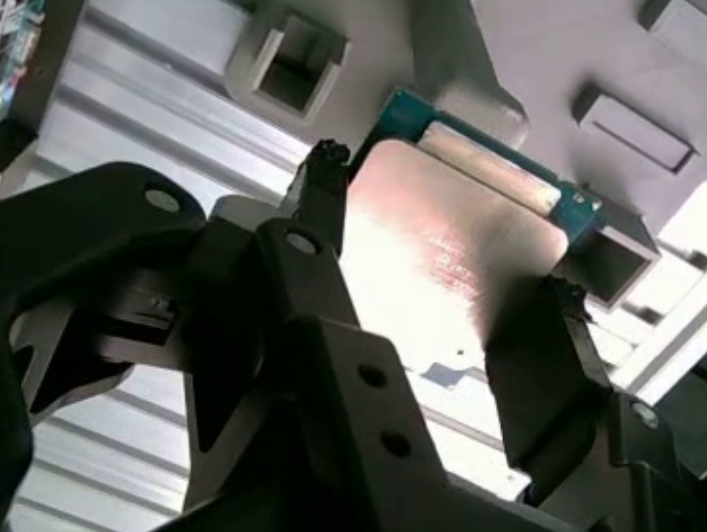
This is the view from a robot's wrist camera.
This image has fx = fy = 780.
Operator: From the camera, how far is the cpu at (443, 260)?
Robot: 145 millimetres
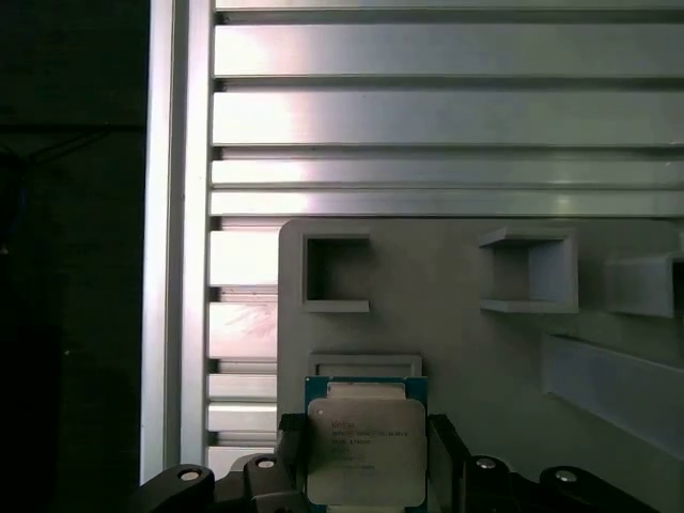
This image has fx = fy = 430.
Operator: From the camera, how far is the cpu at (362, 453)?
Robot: 149 millimetres
